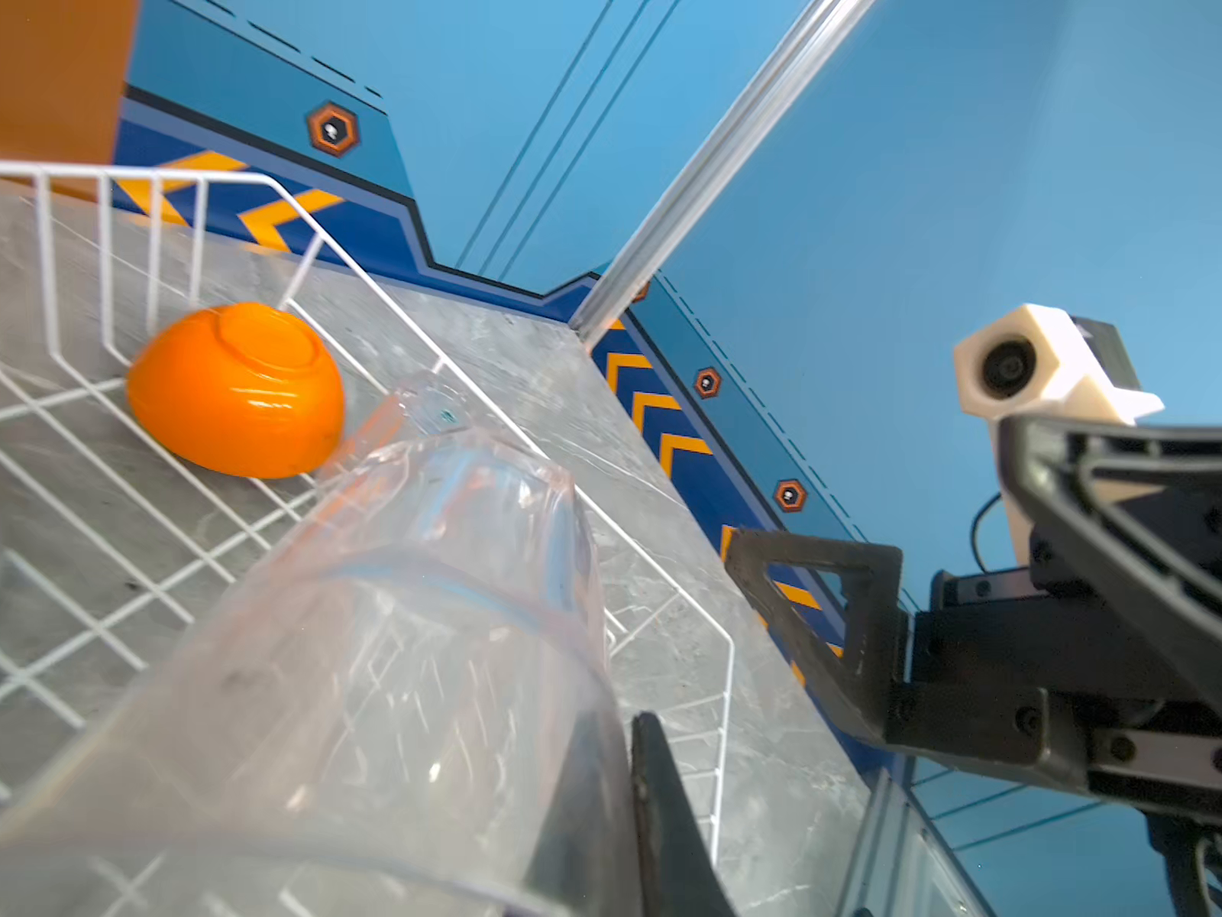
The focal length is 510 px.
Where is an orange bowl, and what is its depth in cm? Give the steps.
Pixel: (236, 396)
Opposite edges: (228, 473), (243, 302)
Span in pixels = √((243 - 228)² + (473 - 302)²) = 172 px
Actual span ≈ 9.7 cm
Distance = focal length · actual span / span in pixels = 510 · 9.7 / 172 = 28.8 cm
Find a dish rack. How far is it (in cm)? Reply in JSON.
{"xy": [129, 552], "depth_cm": 26.9}
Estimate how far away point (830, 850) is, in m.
0.492
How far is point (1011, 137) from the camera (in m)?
0.560
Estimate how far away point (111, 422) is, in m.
0.302
